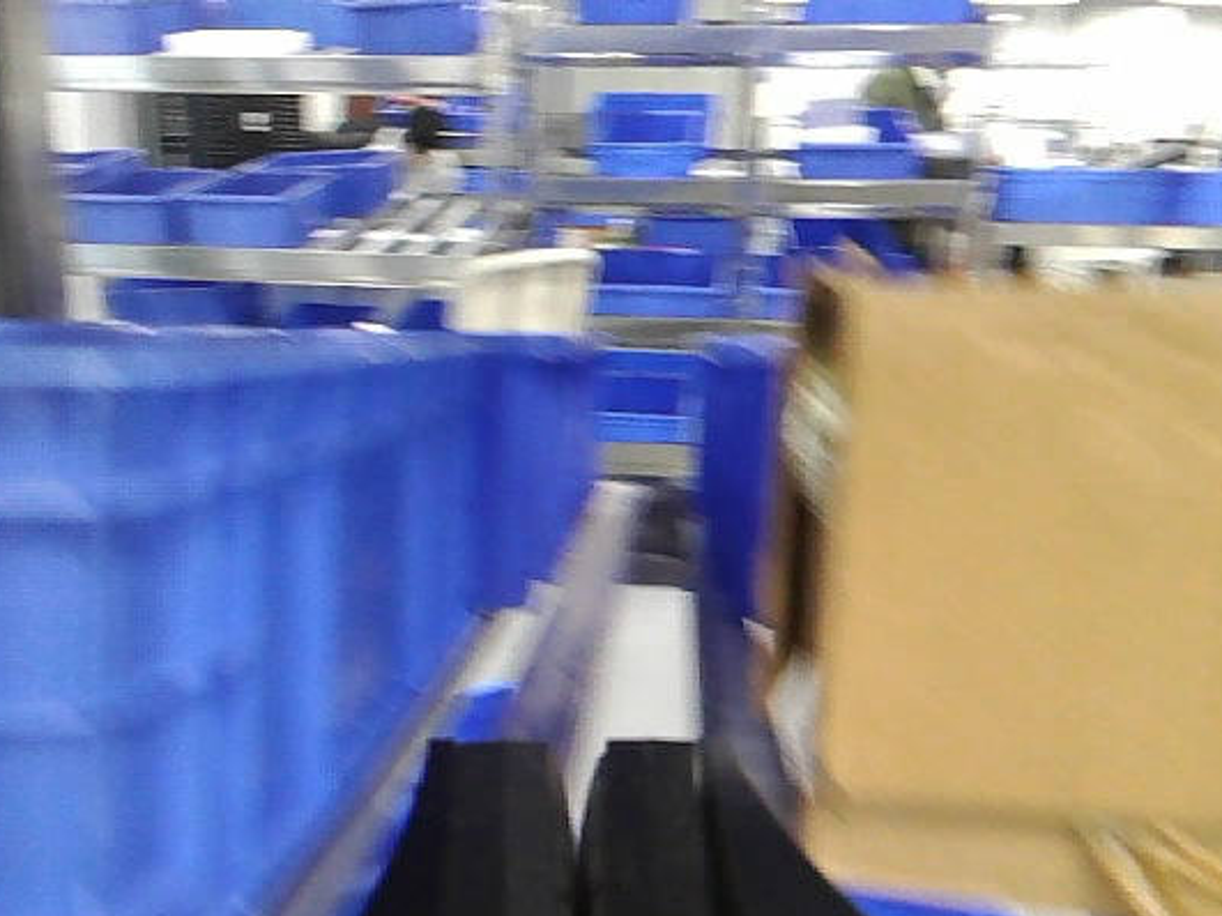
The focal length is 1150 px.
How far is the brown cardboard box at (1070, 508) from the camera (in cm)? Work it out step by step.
Actual size ≈ 14.9 cm
Opposite edges: (1066, 812), (1073, 290)
Size in the image = √((1073 - 1066)² + (812 - 290)²) = 522 px
Distance from the camera = focal length × actual size / size in the image = 1150 × 14.9 / 522 = 32.8 cm
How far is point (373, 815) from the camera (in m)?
0.422
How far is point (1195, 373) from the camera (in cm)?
31.7
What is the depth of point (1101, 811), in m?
0.337
